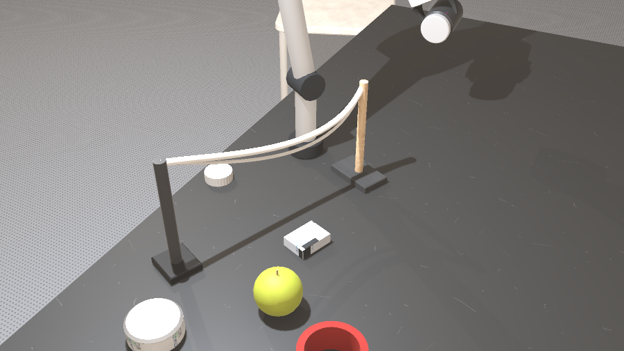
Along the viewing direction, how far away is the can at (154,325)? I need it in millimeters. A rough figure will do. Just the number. 885
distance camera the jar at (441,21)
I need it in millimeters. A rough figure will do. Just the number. 1256
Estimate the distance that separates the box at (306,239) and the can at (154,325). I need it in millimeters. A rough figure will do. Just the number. 293
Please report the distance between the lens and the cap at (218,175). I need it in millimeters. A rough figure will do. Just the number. 1209
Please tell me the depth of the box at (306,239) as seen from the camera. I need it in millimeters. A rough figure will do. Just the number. 1055
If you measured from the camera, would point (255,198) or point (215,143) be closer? point (255,198)
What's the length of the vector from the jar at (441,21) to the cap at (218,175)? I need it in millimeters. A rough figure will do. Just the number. 543
